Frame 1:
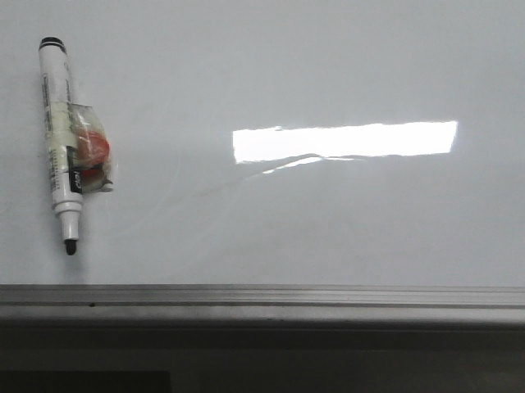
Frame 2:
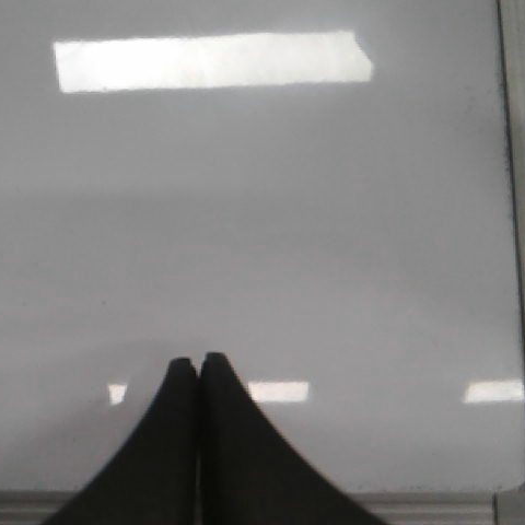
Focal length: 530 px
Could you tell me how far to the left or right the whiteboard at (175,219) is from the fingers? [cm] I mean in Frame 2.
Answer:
Left 0.7 cm.
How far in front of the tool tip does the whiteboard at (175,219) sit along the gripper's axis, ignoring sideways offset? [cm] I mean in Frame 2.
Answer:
6.1 cm.
